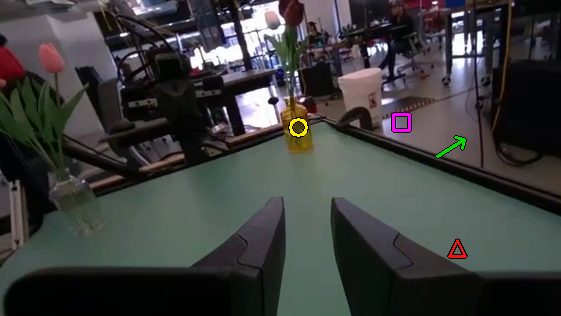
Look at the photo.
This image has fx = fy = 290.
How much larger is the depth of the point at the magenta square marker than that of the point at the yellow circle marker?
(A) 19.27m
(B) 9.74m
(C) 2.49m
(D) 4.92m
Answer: (C) 2.49m
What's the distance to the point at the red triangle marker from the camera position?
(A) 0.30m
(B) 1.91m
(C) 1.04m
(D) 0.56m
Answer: (A) 0.30m
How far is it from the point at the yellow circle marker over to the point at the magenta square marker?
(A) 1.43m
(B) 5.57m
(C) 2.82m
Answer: (C) 2.82m
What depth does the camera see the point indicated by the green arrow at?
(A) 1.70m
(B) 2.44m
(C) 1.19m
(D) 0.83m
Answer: (B) 2.44m
